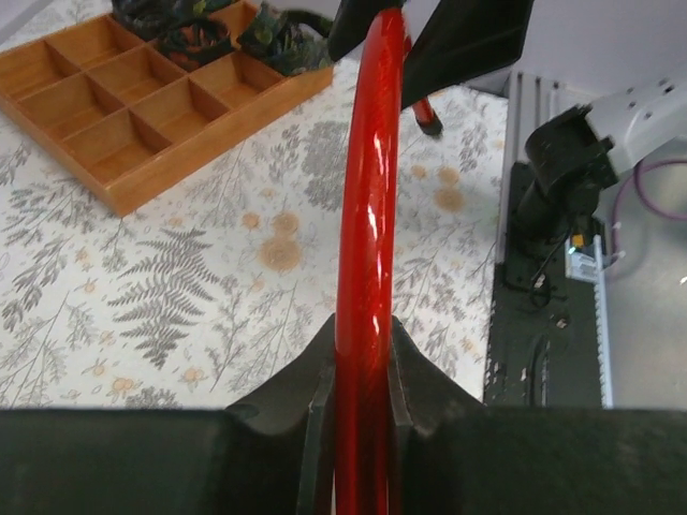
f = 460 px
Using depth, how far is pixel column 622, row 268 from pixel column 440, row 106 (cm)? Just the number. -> 33.1
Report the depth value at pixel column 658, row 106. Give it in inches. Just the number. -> 15.4
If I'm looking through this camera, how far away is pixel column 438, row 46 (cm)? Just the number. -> 22.8
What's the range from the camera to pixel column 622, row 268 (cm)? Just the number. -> 53.0
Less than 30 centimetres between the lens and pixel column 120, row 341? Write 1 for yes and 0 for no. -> 0
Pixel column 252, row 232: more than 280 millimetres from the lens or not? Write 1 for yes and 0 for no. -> 1
